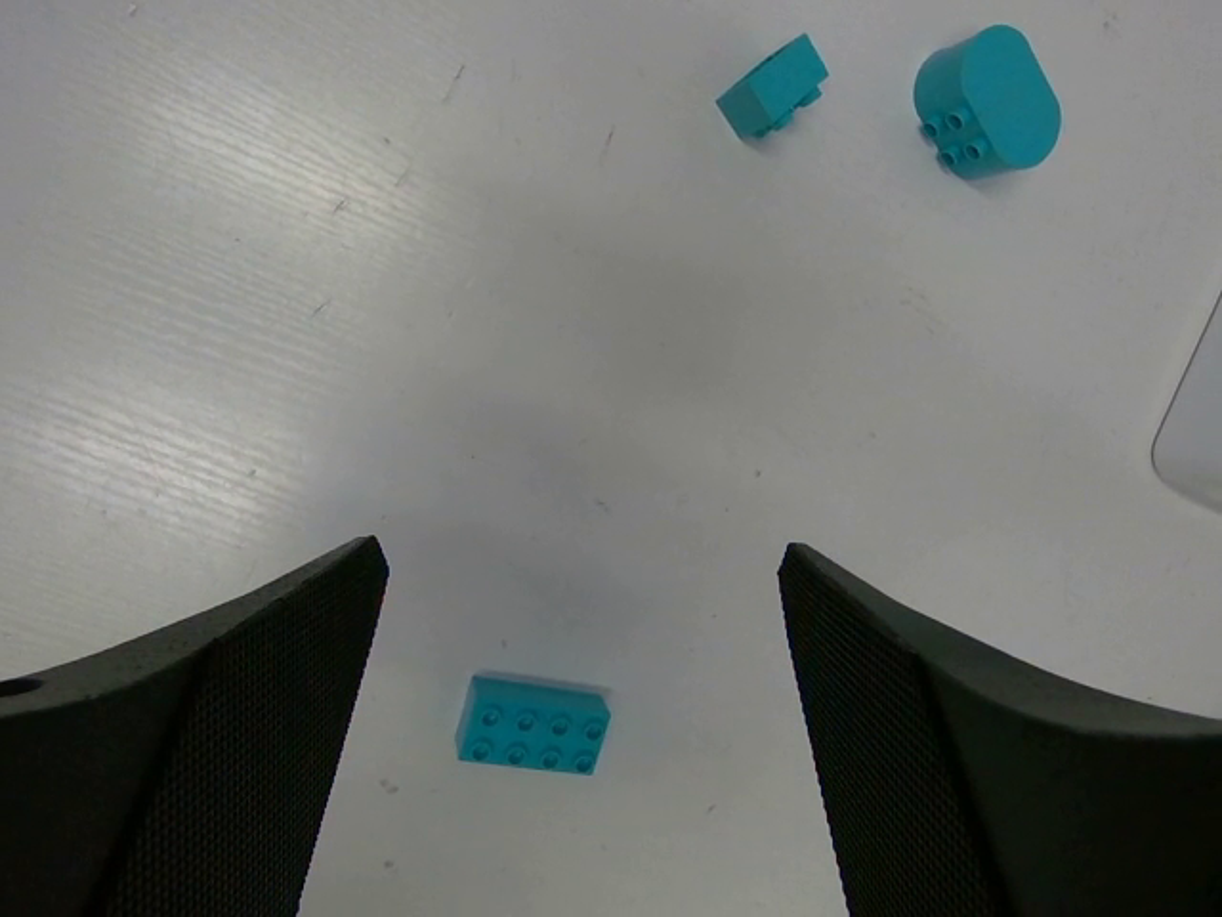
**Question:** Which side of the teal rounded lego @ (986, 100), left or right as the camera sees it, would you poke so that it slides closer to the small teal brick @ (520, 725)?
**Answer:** right

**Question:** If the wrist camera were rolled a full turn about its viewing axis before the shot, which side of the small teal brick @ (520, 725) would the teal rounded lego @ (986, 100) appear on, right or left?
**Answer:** right

